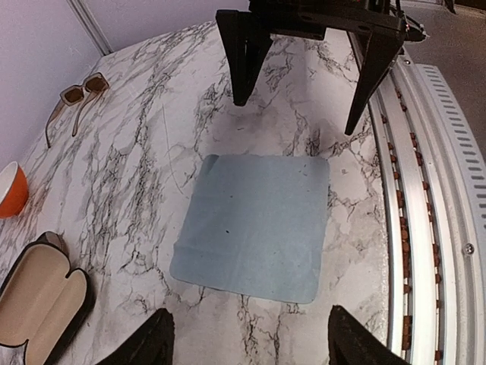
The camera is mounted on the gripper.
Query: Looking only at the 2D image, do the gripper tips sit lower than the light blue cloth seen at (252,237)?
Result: Yep
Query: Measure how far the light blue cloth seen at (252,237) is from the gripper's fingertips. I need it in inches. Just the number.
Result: 5.1
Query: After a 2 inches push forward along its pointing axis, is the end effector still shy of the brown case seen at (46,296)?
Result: Yep
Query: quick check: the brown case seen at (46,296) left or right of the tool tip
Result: left
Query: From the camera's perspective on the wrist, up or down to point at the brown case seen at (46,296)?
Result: down
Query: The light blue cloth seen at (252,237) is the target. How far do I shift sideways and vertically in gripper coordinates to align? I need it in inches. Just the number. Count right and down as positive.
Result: [0.1, 1.7]
